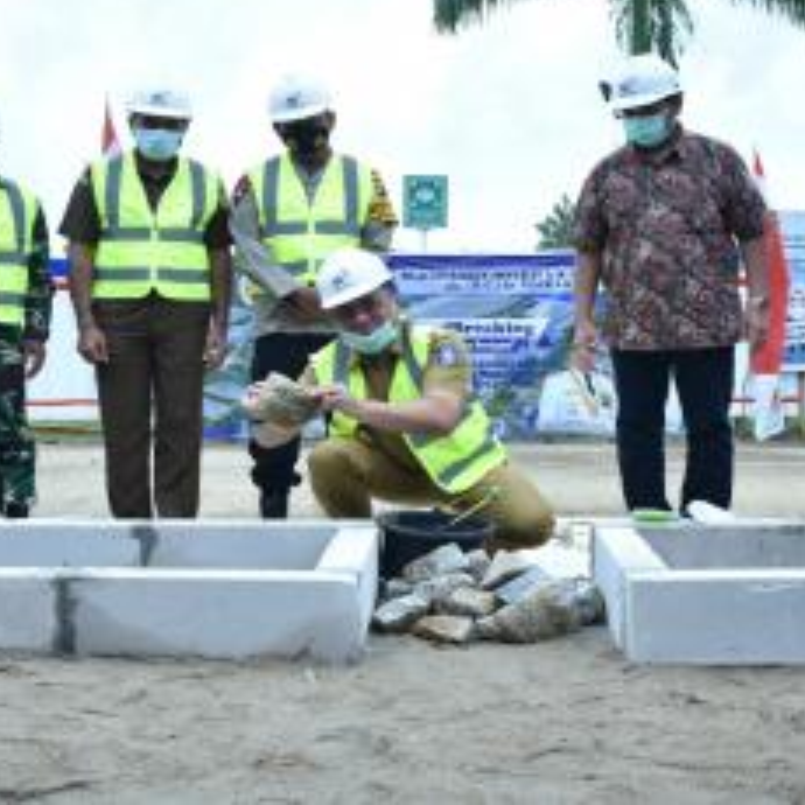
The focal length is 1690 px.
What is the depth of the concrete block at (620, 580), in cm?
530.9
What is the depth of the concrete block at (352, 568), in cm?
538.7
